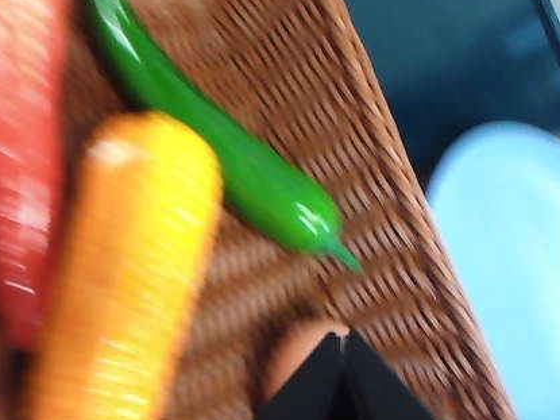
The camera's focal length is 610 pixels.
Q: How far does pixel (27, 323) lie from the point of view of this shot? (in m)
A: 0.216 m
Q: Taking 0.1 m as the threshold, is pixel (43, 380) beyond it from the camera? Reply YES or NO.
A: YES
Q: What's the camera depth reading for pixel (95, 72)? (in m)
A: 0.276 m
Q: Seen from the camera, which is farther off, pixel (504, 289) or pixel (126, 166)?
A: pixel (504, 289)
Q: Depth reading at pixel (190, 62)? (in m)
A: 0.301 m
